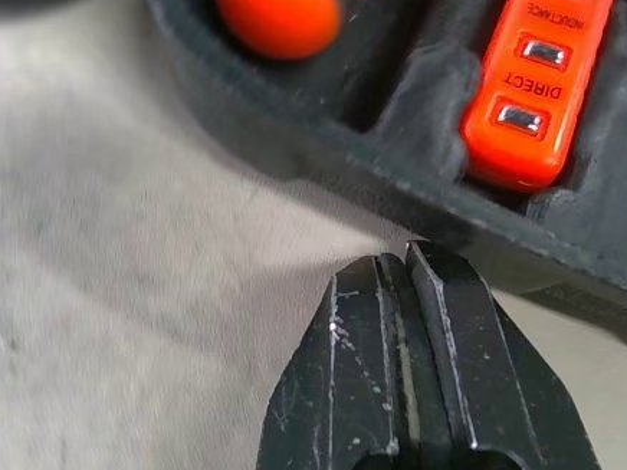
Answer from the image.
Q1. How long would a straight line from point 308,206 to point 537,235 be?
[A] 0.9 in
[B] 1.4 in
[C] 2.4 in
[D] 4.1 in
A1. [B]

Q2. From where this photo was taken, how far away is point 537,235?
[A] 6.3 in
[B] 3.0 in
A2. [B]

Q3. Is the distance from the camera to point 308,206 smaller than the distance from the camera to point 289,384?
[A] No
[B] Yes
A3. [A]

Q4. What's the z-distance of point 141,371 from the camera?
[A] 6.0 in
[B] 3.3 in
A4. [B]

